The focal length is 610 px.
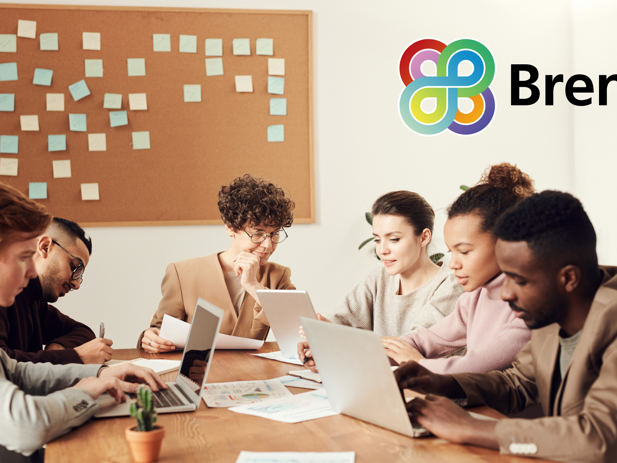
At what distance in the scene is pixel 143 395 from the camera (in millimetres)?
1059

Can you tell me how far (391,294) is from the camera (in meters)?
2.34

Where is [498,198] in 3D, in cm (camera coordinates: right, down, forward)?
(51, -9, 162)

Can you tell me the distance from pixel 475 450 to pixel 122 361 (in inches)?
49.7

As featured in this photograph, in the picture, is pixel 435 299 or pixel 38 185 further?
pixel 38 185

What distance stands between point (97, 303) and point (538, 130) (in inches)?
117

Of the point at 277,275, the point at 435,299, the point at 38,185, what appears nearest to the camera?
the point at 435,299

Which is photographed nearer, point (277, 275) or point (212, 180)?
point (277, 275)

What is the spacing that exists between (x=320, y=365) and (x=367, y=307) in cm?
109

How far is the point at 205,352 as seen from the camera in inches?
56.7

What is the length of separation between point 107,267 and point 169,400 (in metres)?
2.37

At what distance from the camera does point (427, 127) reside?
384 centimetres

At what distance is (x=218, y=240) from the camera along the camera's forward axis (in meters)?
3.70

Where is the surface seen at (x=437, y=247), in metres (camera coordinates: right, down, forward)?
(0.81, 0.10, 3.78)

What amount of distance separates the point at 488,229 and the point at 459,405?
506mm

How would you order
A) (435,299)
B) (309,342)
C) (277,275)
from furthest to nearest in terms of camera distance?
(277,275) → (435,299) → (309,342)

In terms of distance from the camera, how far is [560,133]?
3.95 m

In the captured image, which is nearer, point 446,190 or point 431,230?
point 431,230

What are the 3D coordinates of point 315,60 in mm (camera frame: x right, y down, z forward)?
(42, -1048, 3721)

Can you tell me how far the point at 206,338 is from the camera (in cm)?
143

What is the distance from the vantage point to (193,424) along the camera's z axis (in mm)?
1263

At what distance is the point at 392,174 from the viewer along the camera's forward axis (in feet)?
12.5

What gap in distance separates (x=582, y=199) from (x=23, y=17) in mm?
3575
